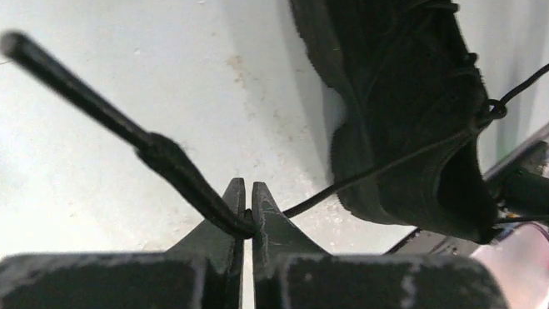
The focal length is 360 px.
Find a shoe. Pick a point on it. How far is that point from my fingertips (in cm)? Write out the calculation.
Where the fingertips would meet: at (249, 188), depth ~ 14.9 cm
Shoe: at (374, 9), depth ~ 21.2 cm
Ahead = object depth - fingertip depth = 21.2 - 14.9 = 6.3 cm
Right of the fingertips ~ 7.3 cm
Down from the fingertips ~ -9.9 cm
Total distance = sqrt(ahead**2 + right**2 + down**2) = sqrt(6.3**2 + 7.3**2 + (-9.9)**2) = 13.8 cm
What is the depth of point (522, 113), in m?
0.49
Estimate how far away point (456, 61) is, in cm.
21.5
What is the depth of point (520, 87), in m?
0.47
